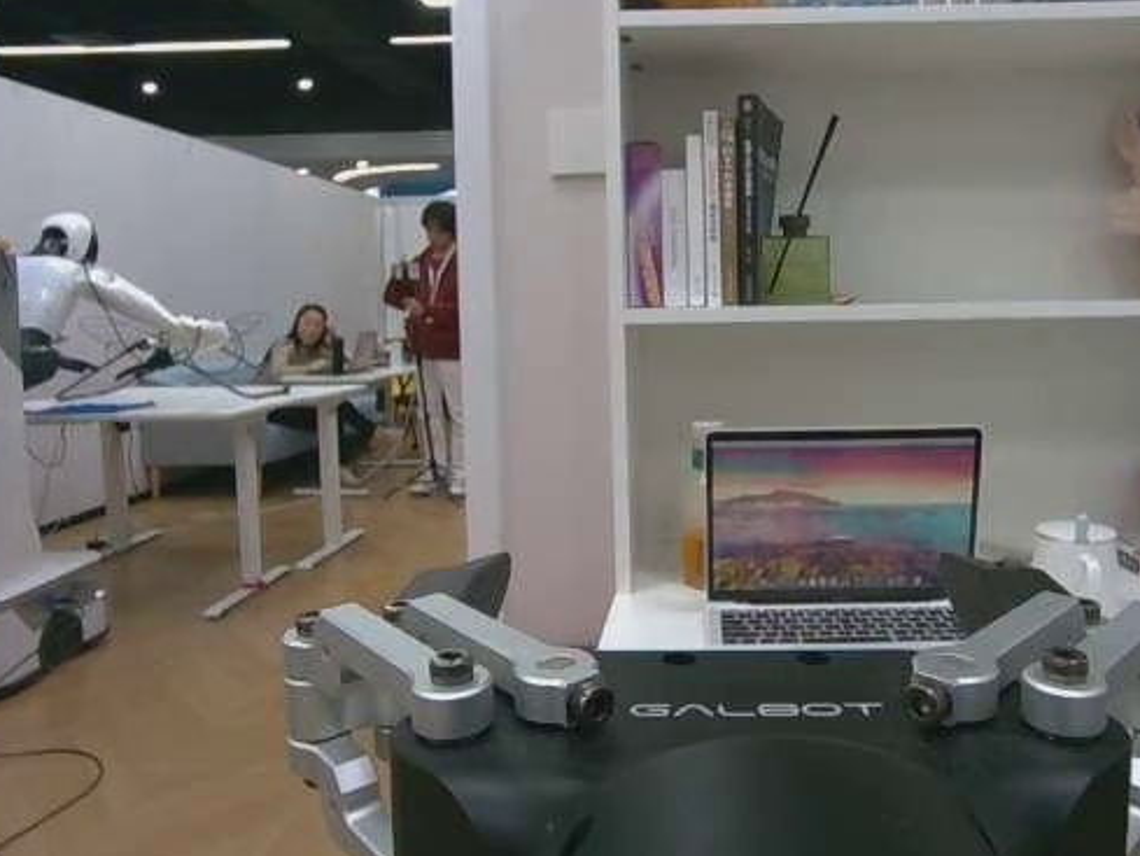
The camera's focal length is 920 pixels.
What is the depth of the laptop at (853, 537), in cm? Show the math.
True size ≈ 29.3 cm
Edge pixels: (709, 537), (975, 537)
Apparent size = 975 − 709 = 266 px
Depth = focal length × true size / apparent size = 920 × 29.3 / 266 = 101.3 cm
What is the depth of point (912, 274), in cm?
130.4
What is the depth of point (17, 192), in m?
4.005
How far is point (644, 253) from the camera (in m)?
1.137
